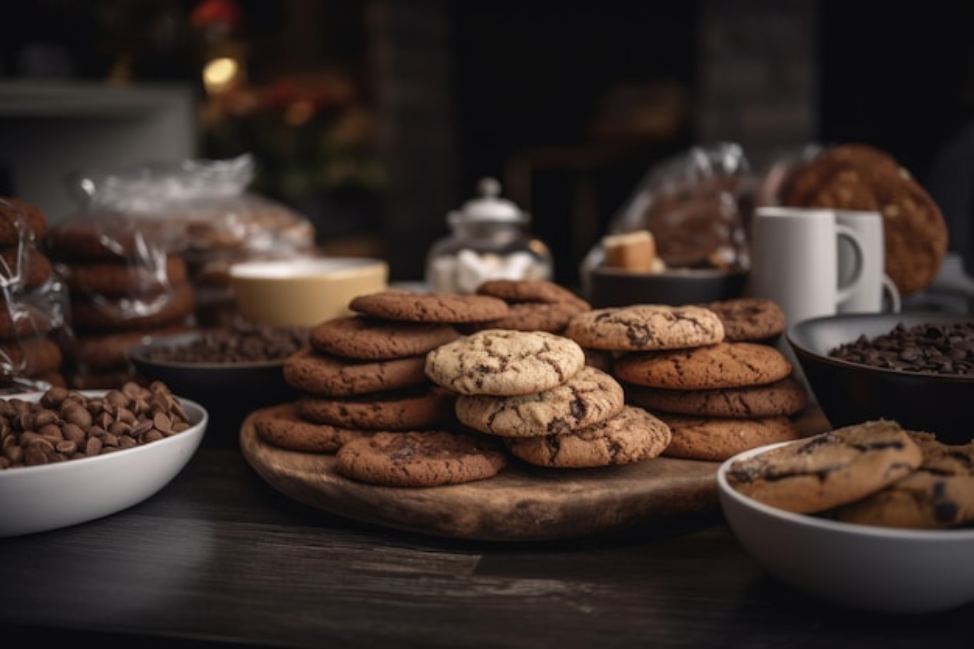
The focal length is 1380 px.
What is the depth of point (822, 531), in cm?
58.0
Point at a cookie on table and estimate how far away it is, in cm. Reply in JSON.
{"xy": [828, 467], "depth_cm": 59.5}
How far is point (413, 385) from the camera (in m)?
0.73
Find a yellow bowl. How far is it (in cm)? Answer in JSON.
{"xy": [304, 288], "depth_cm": 90.4}
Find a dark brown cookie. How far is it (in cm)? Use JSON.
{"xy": [725, 400], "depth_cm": 70.9}
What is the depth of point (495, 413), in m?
0.67
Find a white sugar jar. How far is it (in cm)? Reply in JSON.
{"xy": [486, 245], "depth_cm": 99.7}
